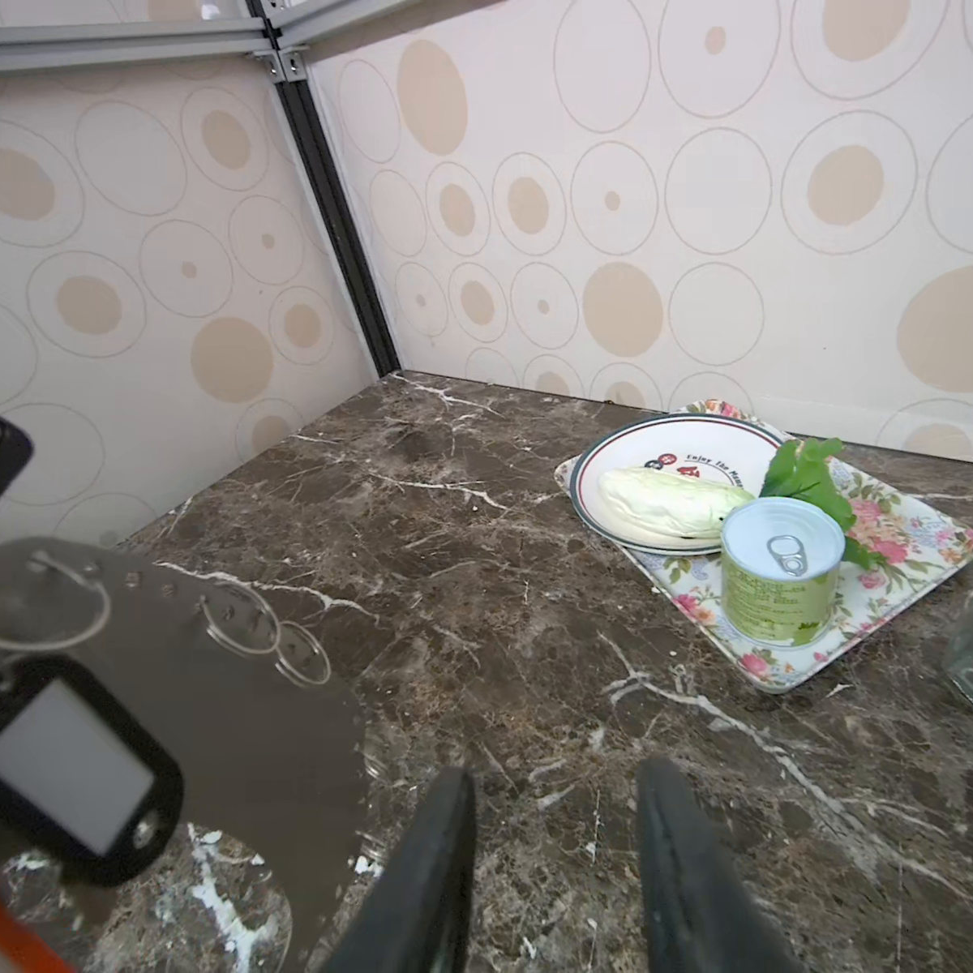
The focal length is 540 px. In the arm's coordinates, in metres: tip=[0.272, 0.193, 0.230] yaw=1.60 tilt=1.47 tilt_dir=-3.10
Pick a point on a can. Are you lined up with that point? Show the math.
Can: pixel (780, 535)
Spot straight below the gripper: below the image
Error right in the image ~ 0.130 m
Error up in the image ~ 0.227 m
Image right, in the arm's axes = (cos(yaw), sin(yaw)) = (cos(1.60), sin(1.60)) = (-0.029, 1.000)
Image up, in the arm's axes = (-sin(yaw), cos(yaw)) = (-1.000, -0.029)
Move = error right * image right + error up * image up = 0.130 * (-0.029, 1.000) + 0.227 * (-1.000, -0.029) = (-0.231, 0.123) m
Target = tip + move = (0.272, 0.193) + (-0.231, 0.123) = (0.041, 0.316) m
Length of the move = sqrt((-0.231)**2 + 0.123**2) = 0.262 m
Lined up (within 0.02 m)? 0.262 >= 0.02, so no
